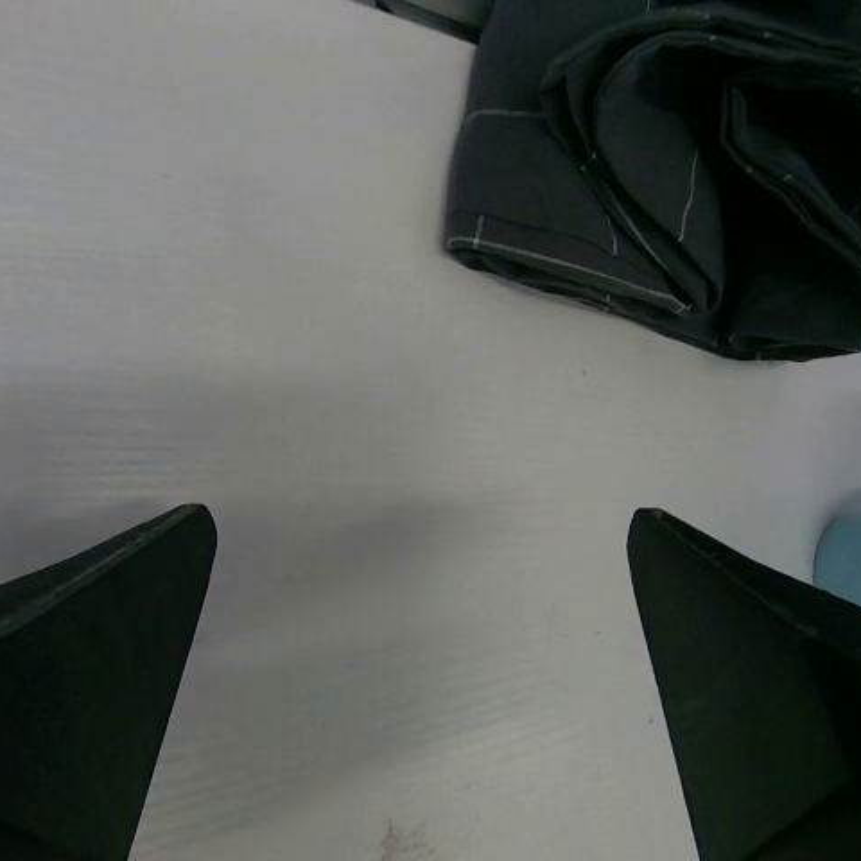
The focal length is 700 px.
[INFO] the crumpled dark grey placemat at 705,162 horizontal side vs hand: right
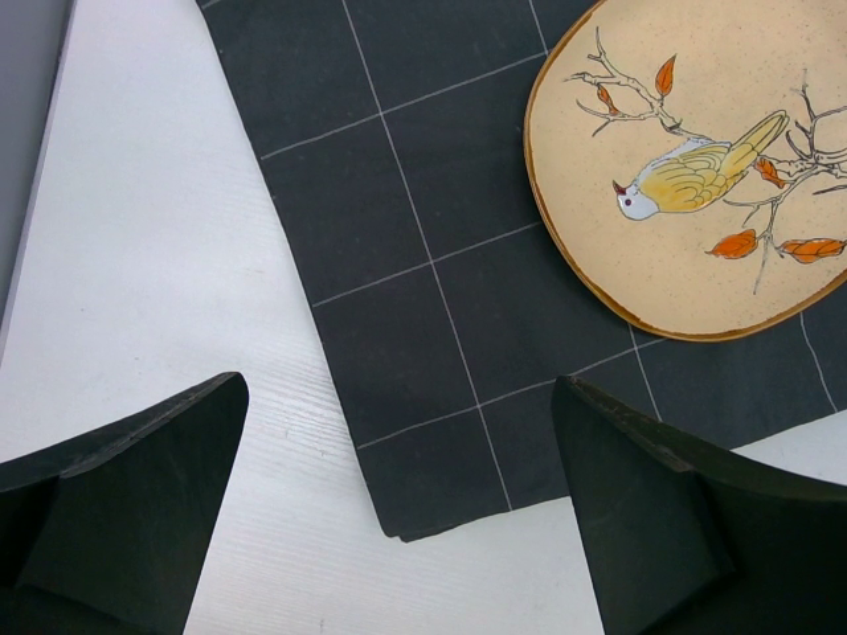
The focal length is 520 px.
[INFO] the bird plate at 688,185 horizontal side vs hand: right
